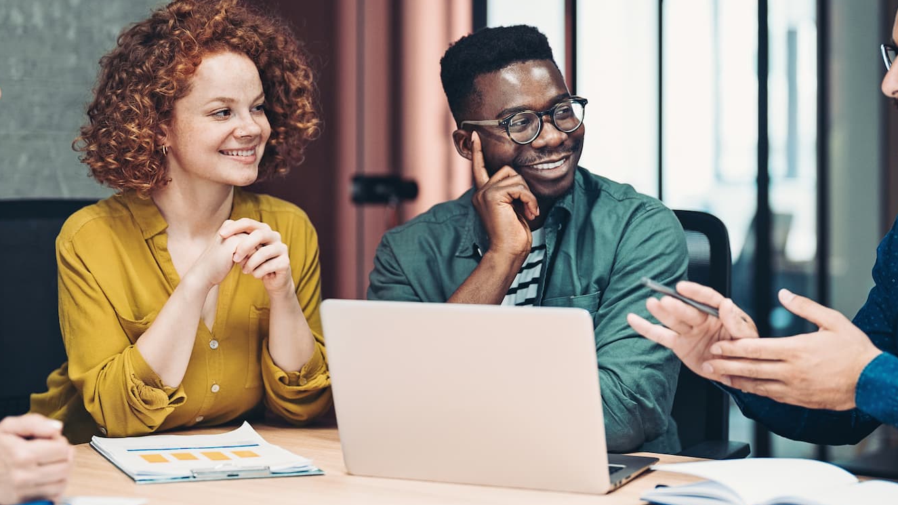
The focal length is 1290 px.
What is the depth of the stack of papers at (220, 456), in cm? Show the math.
Endpoints: (90, 442), (322, 472)
Physical size ≈ 33.1 cm
Apparent size = √((322 − 90)² + (472 − 442)²) = 234 px
Depth = focal length × physical size / apparent size = 1290 × 33.1 / 234 = 182.5 cm
